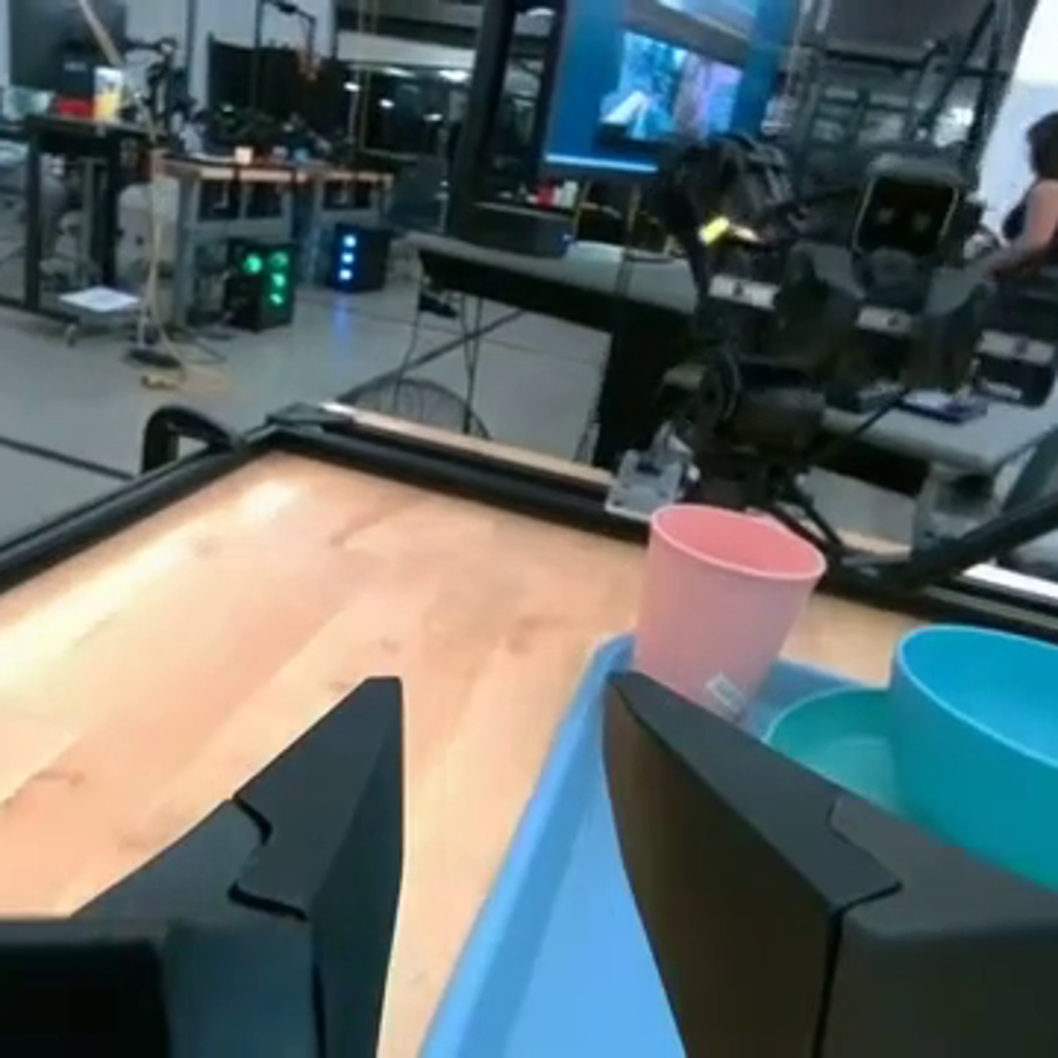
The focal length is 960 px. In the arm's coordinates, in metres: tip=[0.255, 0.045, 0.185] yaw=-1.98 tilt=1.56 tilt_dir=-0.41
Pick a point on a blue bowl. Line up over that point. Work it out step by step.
Blue bowl: at (1018, 759)
Where the gripper would land: below the picture
Error right in the picture ≈ 0.242 m
Error up in the picture ≈ 0.209 m
Picture right, in the arm's axes = (cos(yaw), sin(yaw)) = (cos(-1.98), sin(-1.98)) = (-0.398, -0.917)
Picture up, in the arm's axes = (-sin(yaw), cos(yaw)) = (0.917, -0.398)
Move = error right · picture right + error up · picture up = 0.242 · (-0.398, -0.917) + 0.209 · (0.917, -0.398) = (0.095, -0.305) m
Goal = tip + move = (0.255, 0.045) + (0.095, -0.305) = (0.350, -0.260) m
Distance to move = √(0.095² + (-0.305)²) = 0.319 m
Already lined up (within 0.02 m)? 0.319 ≥ 0.02, so no
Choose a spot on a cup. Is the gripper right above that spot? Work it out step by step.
Cup: at (689, 627)
Where the gripper would land: below the picture
Error right in the picture ≈ 0.146 m
Error up in the picture ≈ 0.315 m
Picture right, in the arm's axes = (cos(yaw), sin(yaw)) = (cos(-1.98), sin(-1.98)) = (-0.398, -0.917)
Picture up, in the arm's axes = (-sin(yaw), cos(yaw)) = (0.917, -0.398)
Move = error right · picture right + error up · picture up = 0.146 · (-0.398, -0.917) + 0.315 · (0.917, -0.398) = (0.231, -0.259) m
Goal = tip + move = (0.255, 0.045) + (0.231, -0.259) = (0.486, -0.214) m
Distance to move = √(0.231² + (-0.259)²) = 0.347 m
Lined up (within 0.02 m)? 0.347 ≥ 0.02, so no
